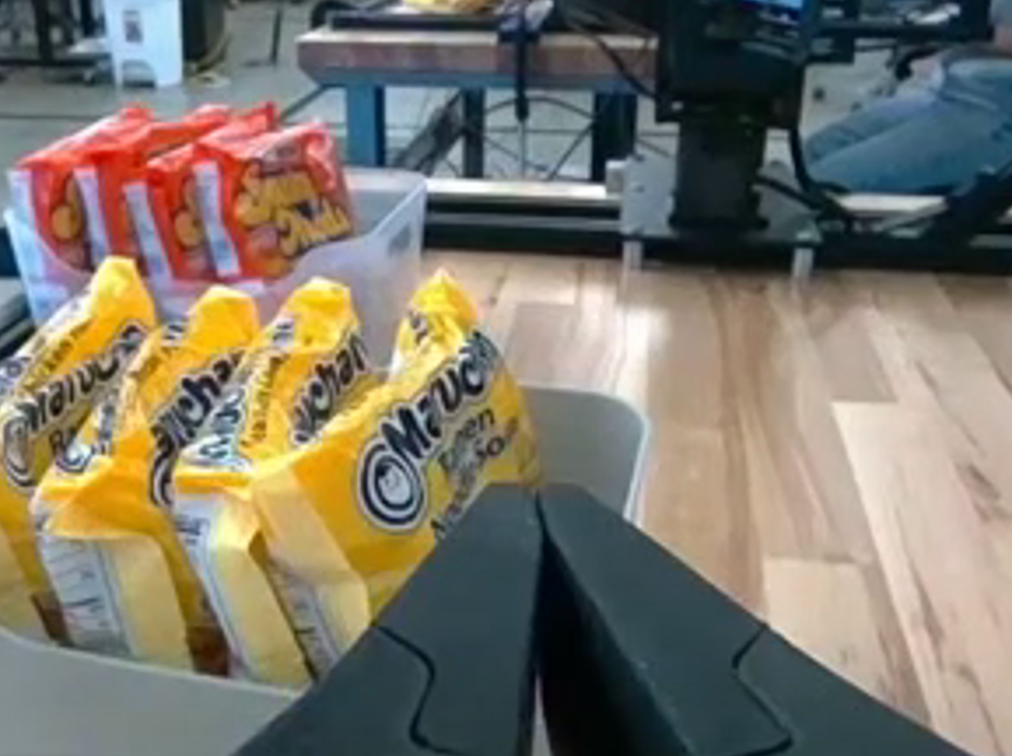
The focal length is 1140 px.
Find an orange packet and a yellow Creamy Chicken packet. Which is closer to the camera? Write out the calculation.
Orange packet: at (267, 176), depth ≈ 55.6 cm
Yellow Creamy Chicken packet: at (358, 502), depth ≈ 26.7 cm
Comparison: 26.7 < 55.6
Closer to the camera: yellow Creamy Chicken packet
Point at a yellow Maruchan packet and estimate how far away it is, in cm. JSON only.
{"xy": [127, 589], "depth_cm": 27.6}
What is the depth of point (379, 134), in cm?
186.8
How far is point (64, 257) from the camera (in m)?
0.57
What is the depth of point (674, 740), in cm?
6.4
